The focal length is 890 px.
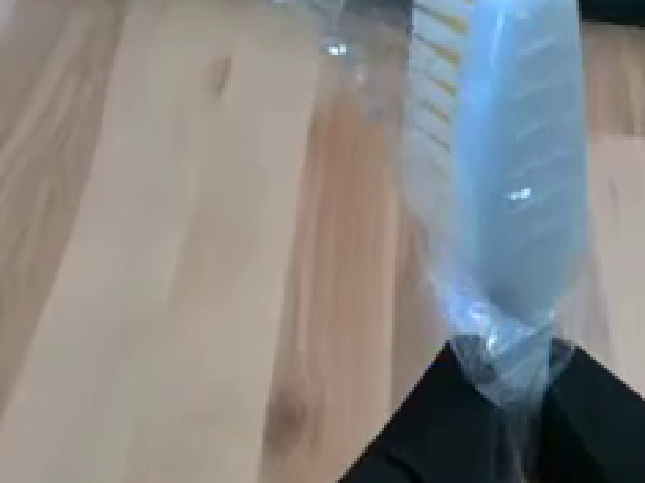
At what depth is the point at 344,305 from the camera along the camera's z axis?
1.147ft

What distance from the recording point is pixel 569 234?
0.092 m

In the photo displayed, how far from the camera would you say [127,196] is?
15.08 inches

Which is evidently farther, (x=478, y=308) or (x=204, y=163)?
(x=204, y=163)

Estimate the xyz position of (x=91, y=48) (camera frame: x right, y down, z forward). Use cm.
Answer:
(-11.1, -9.5, 45.0)

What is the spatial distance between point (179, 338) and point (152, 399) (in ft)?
0.088

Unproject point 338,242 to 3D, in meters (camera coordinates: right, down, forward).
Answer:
(0.008, 0.000, 0.372)

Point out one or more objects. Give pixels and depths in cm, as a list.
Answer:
- white wrapped toothbrush (495, 138): 8.8 cm

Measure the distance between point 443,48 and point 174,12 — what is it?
40.7 centimetres

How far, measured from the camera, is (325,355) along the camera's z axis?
0.334 metres

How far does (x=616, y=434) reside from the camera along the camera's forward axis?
0.247 ft

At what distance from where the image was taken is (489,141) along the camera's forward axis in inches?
3.46

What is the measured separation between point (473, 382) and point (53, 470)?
239mm

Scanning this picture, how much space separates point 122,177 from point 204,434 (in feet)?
0.432

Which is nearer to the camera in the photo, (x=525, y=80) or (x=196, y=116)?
(x=525, y=80)

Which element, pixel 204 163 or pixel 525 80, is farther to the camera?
pixel 204 163

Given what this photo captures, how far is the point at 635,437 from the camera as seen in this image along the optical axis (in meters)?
0.075

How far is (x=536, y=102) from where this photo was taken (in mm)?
87
